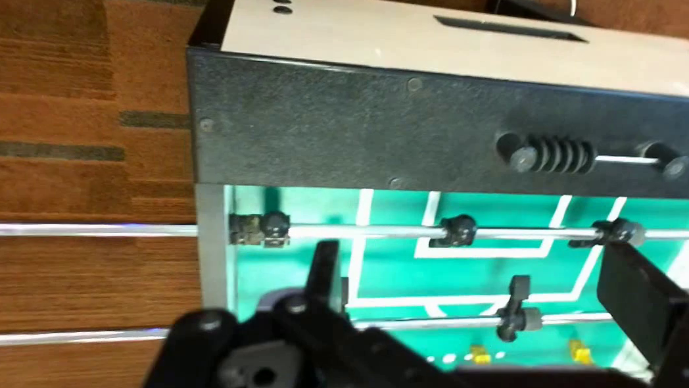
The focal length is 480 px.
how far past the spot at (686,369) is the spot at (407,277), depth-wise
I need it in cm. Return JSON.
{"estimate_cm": 63.0}
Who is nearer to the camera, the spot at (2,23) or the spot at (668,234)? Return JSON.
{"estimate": "spot at (668,234)"}
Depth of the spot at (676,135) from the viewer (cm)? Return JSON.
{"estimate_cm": 47.8}
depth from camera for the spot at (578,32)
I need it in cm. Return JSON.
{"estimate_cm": 69.9}
